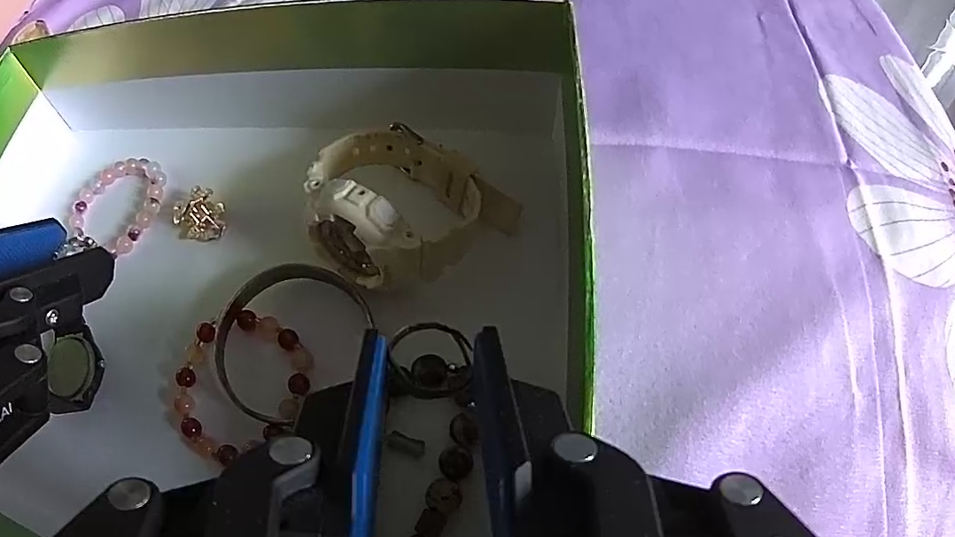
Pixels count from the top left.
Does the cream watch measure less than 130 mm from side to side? yes
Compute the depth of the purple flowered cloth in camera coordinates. 180 mm
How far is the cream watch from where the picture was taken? 175 mm
